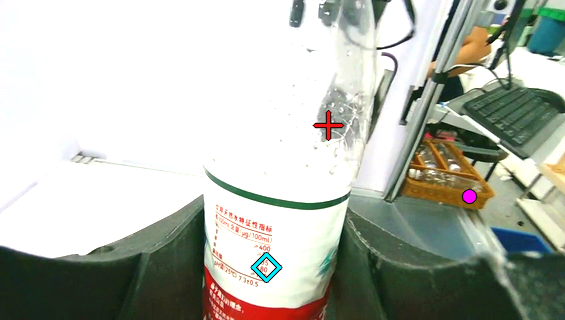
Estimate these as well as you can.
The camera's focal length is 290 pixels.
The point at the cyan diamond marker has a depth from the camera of 84 millimeters.
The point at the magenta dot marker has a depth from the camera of 896 millimeters.
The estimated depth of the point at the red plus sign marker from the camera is 82 millimeters.
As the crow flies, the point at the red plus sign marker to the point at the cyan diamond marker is 45 millimeters.
